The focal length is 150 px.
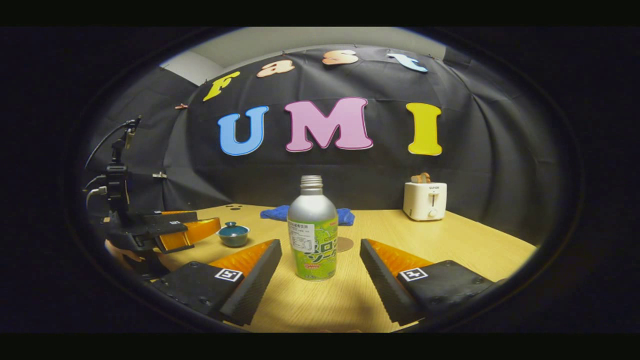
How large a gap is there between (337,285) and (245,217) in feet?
1.627

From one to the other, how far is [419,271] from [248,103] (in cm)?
89.1

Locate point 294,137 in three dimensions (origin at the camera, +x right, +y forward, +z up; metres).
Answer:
(-0.111, 0.597, 0.263)

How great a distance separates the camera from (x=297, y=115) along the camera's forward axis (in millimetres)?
563

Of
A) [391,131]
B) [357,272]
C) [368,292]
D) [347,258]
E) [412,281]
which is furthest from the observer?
[391,131]

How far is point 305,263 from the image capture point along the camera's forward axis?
193mm

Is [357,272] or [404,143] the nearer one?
[357,272]

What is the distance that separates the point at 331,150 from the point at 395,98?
42.8 cm

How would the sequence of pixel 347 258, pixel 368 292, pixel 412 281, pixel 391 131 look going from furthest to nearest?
pixel 391 131, pixel 347 258, pixel 368 292, pixel 412 281

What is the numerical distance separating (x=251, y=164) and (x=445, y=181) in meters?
0.952

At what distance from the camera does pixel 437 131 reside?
1.530 feet

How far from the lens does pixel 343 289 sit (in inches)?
7.01

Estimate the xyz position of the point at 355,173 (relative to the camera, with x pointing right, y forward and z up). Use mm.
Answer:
(145, 610, 85)

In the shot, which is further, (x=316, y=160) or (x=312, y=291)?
(x=316, y=160)

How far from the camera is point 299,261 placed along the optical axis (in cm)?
19.7

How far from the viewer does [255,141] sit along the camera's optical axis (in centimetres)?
61.4

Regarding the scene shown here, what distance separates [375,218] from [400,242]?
0.707 ft

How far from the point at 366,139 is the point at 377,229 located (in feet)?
1.294

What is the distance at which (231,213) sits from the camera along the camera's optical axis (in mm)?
600

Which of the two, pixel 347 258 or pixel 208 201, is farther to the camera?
pixel 208 201

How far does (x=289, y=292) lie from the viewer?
172 millimetres

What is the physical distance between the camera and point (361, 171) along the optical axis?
1.978 ft

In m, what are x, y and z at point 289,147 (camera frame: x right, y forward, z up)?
(-0.133, 0.615, 0.215)
